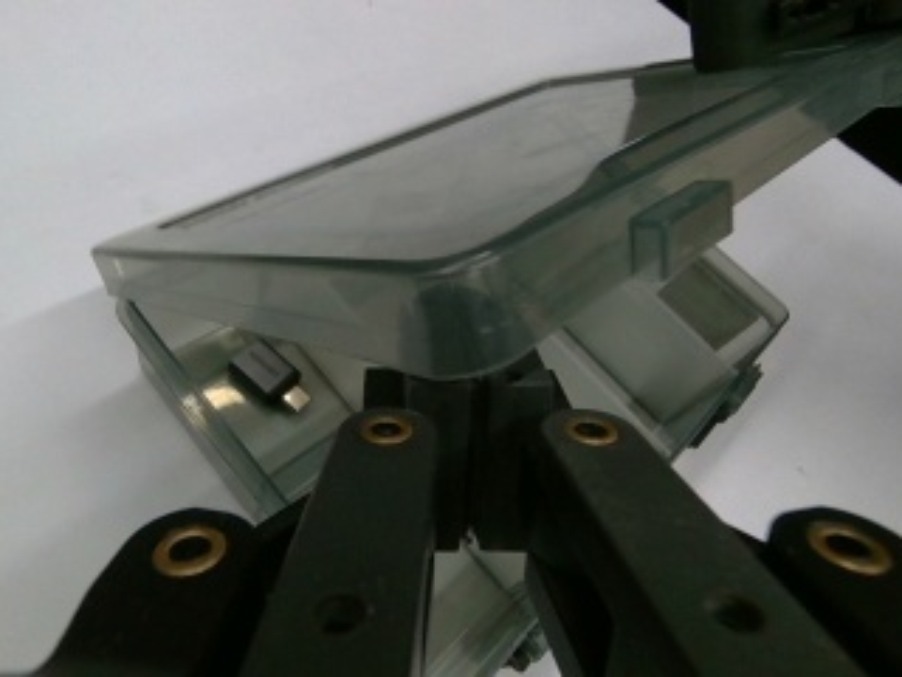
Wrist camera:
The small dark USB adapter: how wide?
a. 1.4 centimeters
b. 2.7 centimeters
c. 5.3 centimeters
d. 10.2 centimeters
a
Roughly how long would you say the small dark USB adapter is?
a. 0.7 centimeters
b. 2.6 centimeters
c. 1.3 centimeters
b
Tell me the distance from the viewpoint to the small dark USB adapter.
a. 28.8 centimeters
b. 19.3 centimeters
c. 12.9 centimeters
b
